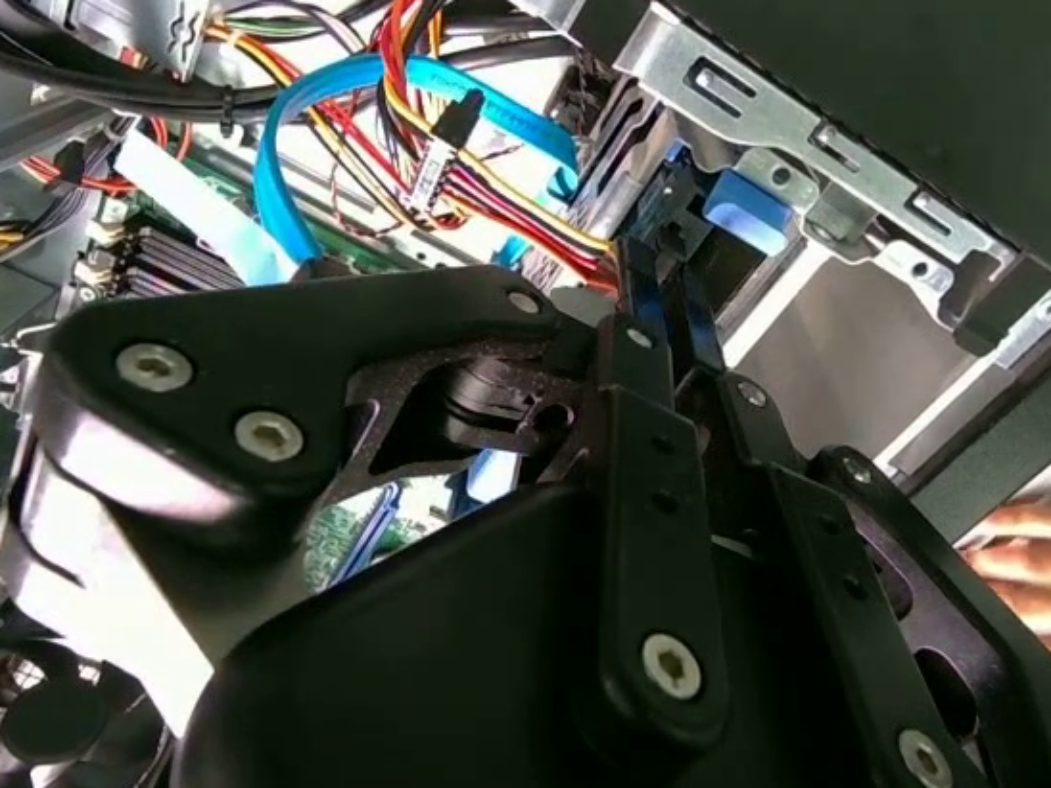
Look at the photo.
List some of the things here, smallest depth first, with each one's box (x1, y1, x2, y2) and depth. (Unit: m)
- blue flat cable: [253, 56, 384, 265], 0.122 m
- blue plastic latch: [704, 171, 792, 257], 0.143 m
- blue flat cable: [407, 56, 579, 201], 0.177 m
- black cable: [445, 10, 552, 36], 0.212 m
- black cable: [441, 36, 575, 71], 0.214 m
- green circuit board: [132, 159, 405, 274], 0.308 m

